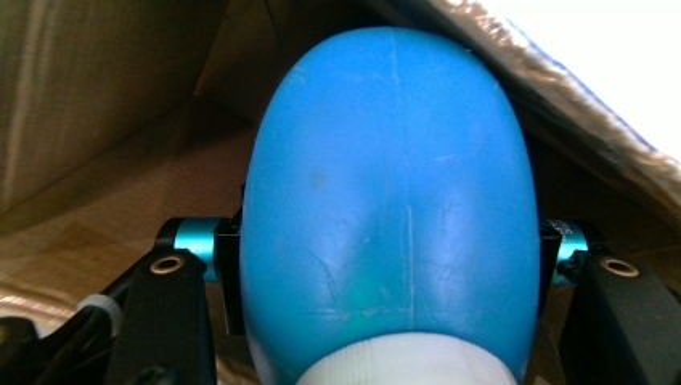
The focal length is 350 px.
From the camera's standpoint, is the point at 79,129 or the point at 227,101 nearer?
the point at 79,129

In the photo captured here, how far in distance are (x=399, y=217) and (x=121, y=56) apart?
0.095 meters

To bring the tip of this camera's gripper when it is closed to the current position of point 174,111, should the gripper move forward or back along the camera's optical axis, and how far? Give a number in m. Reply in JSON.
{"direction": "forward", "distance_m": 0.062}

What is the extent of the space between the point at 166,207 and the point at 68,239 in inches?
1.28

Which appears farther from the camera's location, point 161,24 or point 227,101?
point 227,101

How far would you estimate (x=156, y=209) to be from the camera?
11.8cm

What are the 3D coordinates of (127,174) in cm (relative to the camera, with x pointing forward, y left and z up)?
(12.1, 7.5, 0.7)

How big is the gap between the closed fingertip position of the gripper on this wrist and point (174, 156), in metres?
0.089

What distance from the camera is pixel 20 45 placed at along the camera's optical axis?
0.063 meters

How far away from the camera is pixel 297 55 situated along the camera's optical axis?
0.202m

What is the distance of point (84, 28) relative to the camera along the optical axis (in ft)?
0.258

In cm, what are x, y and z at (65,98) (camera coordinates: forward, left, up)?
(8.4, 6.7, 2.3)

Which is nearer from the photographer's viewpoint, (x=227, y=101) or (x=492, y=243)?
(x=492, y=243)

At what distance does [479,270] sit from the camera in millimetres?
62

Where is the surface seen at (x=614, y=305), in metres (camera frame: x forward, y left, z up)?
(0.063, -0.049, -0.020)

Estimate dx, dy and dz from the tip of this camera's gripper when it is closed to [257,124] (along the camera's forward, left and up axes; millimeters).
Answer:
(107, 62, 51)

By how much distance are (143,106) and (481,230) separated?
0.438ft

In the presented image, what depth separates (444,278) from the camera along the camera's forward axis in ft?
0.200

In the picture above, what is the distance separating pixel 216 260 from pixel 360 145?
0.045m

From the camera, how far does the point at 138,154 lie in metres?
0.133

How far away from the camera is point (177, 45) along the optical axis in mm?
143

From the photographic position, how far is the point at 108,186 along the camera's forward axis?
0.112m

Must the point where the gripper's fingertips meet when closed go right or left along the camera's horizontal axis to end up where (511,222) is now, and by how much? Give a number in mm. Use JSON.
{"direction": "right", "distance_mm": 23}

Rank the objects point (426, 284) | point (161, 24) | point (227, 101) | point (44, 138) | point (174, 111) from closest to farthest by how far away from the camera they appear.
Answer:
1. point (426, 284)
2. point (44, 138)
3. point (161, 24)
4. point (174, 111)
5. point (227, 101)

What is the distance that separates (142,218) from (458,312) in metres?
0.099

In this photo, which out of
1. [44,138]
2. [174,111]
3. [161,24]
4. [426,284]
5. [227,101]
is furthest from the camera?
[227,101]
